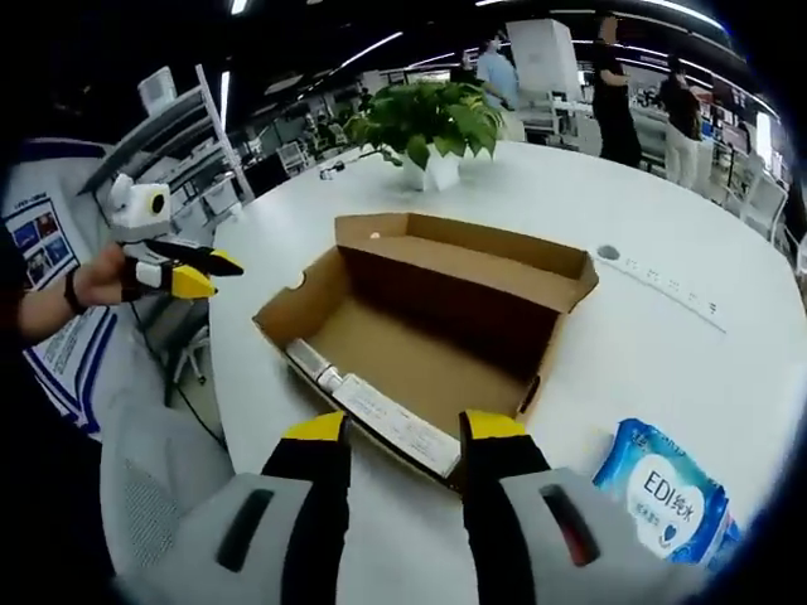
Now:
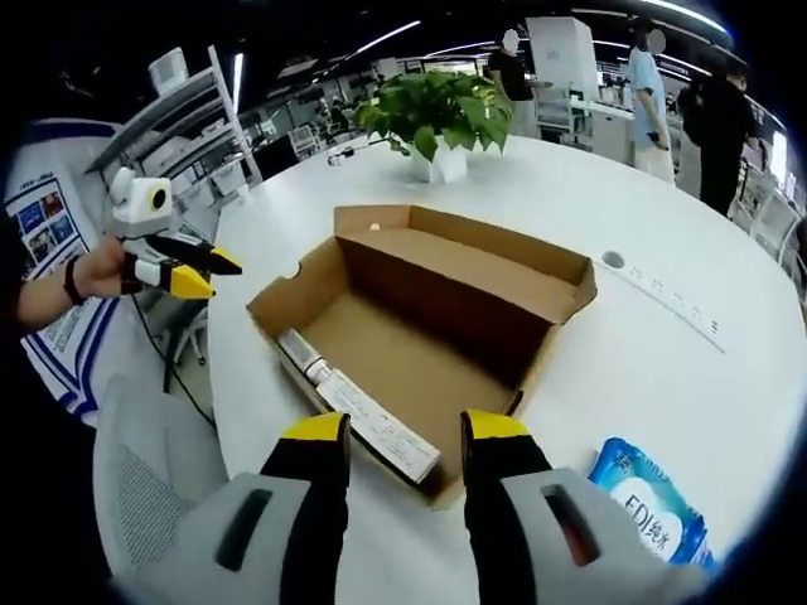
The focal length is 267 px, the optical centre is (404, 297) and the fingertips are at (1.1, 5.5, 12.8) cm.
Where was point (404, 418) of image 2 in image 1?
[425, 415]
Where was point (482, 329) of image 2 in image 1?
[491, 324]
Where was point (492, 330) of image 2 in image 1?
[501, 325]
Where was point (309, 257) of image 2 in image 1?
[313, 267]
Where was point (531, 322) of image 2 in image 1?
[538, 313]
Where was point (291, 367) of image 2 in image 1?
[302, 376]
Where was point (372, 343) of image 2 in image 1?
[381, 346]
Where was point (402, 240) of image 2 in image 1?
[403, 245]
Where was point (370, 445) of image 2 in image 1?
[391, 443]
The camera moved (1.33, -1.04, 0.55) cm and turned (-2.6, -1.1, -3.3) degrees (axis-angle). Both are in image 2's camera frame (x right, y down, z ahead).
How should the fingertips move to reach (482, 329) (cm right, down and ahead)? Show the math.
Same point in image 1: (491, 324)
Lens distortion: small
Without the rotation = (491, 324) rotated by (2.6, 1.1, 3.3) degrees = (495, 317)
Shift in x = 495 - 482 = 13 px
Pixels from centre = 495 - 404 = 91 px
Depth = (focal length · move right - pixels from centre · move ahead) / shift = (267 · 1.33 - 91 · 0.55) / 13 = (355.11 - 50.05) / 13 = 305.06 / 13 = 23.5 cm
Right of the camera ≈ 7.1 cm
Down from the camera ≈ 2.9 cm
Offset = (right, down, depth) - fingertips = (7.1, 2.9, 23.5) - (1.1, 5.5, 12.8) = (6.0, -2.6, 10.7) cm
Would closing now pinch that exact spot? no
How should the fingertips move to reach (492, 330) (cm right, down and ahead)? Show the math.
Same point in image 1: (501, 325)
Lens distortion: too large to triangulate
Estimated depth ≈ 22.8 cm
Right of the camera ≈ 7.8 cm
Down from the camera ≈ 3.0 cm
Offset = (right, down, depth) - fingertips = (7.8, 3.0, 22.8) - (1.1, 5.5, 12.8) = (6.7, -2.5, 10.0) cm
Would closing now pinch that exact spot? no
